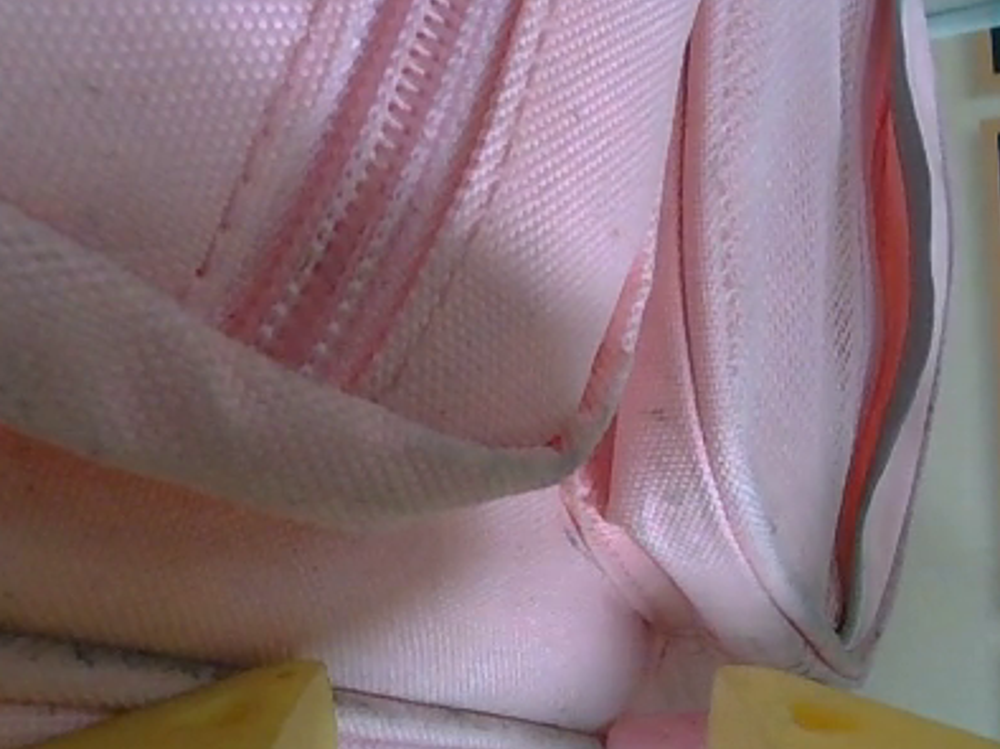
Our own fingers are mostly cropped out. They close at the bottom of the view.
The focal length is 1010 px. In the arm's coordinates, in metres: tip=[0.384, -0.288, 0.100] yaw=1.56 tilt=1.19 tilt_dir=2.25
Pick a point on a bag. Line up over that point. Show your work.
Bag: at (326, 196)
Going straight down, the gripper lands at: (359, 698)
Gap right in the image ≈ -0.020 m
Gap up in the image ≈ 0.046 m
Image right, in the arm's axes = (cos(yaw), sin(yaw)) = (cos(1.56), sin(1.56)) = (0.011, 1.000)
Image up, in the arm's axes = (-sin(yaw), cos(yaw)) = (-1.000, 0.011)
Move = gap right × image right + gap up × image up = -0.020 × (0.011, 1.000) + 0.046 × (-1.000, 0.011) = (-0.046, -0.019) m
Goal = tip + move = (0.384, -0.288) + (-0.046, -0.019) = (0.338, -0.307) m
Distance to move = √((-0.046)² + (-0.019)²) = 0.050 m
Lined up before the move (within 0.02 m)? 0.050 ≥ 0.02, so no
